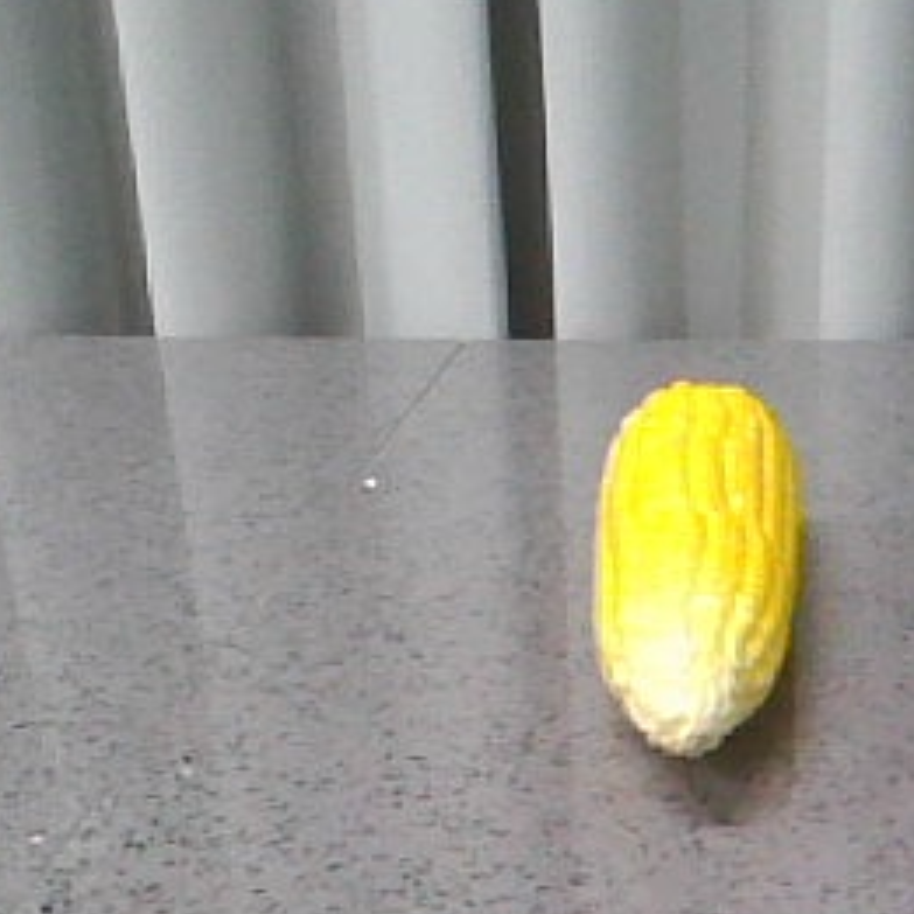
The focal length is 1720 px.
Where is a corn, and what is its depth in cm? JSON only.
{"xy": [702, 558], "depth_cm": 36.9}
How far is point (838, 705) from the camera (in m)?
0.39
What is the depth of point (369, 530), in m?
0.51
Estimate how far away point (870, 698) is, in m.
0.40
